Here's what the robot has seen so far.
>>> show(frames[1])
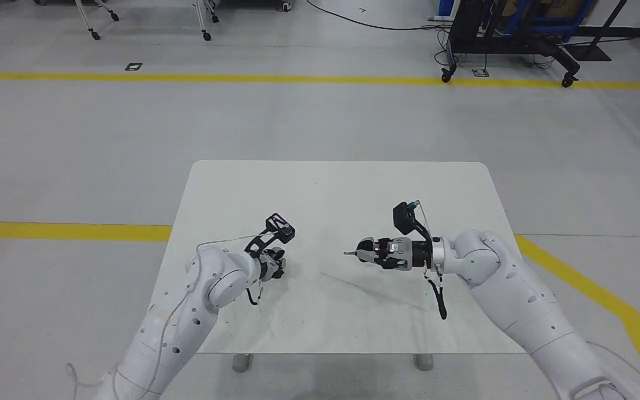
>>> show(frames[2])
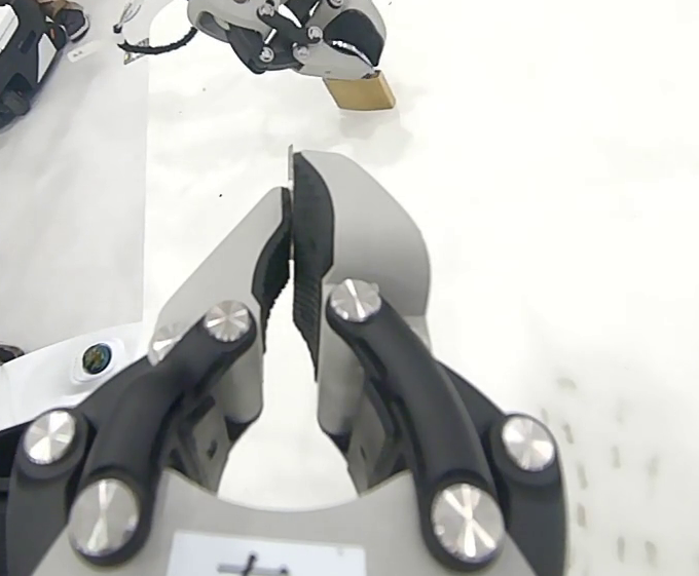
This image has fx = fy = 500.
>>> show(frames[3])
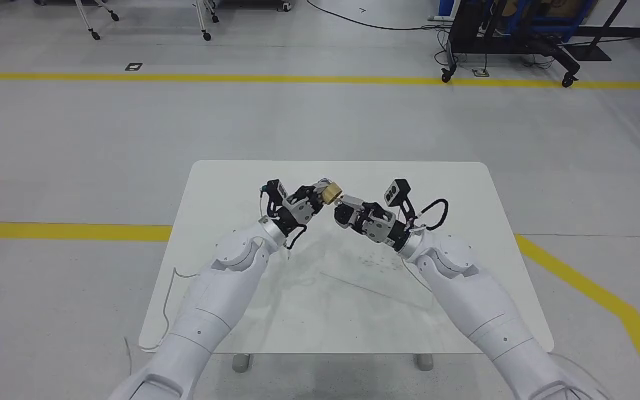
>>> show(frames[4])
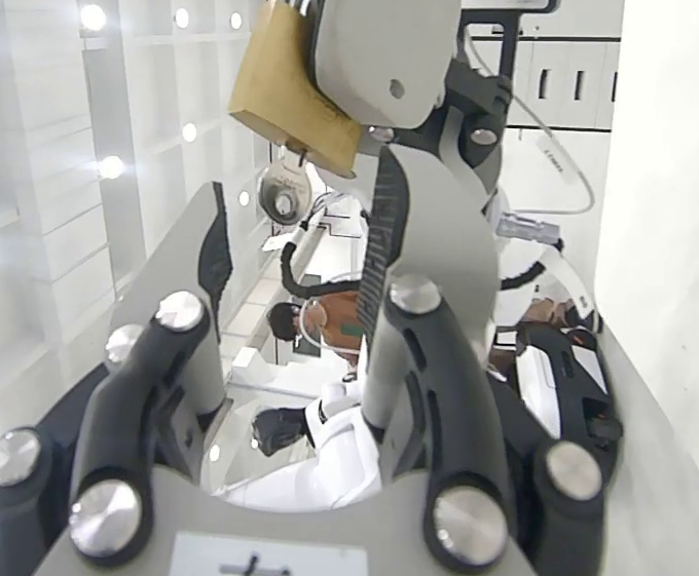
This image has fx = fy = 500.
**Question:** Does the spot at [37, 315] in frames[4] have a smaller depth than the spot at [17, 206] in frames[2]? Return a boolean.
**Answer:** false

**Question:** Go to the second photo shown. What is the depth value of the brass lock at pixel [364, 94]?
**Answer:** 1.1 feet

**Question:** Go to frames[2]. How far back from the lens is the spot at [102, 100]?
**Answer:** 5.1 feet

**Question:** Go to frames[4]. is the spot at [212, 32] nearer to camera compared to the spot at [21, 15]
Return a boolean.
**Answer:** false

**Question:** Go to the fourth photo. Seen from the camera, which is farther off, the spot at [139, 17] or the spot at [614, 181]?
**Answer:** the spot at [139, 17]

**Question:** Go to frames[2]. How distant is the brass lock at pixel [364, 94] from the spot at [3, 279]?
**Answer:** 4.8 feet

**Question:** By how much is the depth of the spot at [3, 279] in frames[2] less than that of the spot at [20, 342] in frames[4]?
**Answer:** 8.7 feet

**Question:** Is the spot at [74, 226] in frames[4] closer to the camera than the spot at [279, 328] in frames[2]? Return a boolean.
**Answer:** false

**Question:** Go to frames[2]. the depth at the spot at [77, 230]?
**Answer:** 4.4 feet

